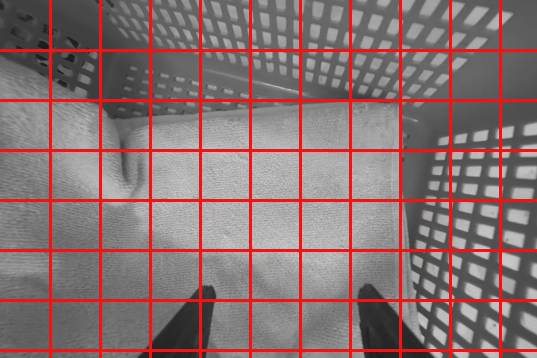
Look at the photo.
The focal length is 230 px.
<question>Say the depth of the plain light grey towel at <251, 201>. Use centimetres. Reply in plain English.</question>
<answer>About 17.4cm.</answer>
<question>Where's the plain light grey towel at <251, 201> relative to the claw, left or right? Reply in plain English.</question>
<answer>Easy: left.</answer>
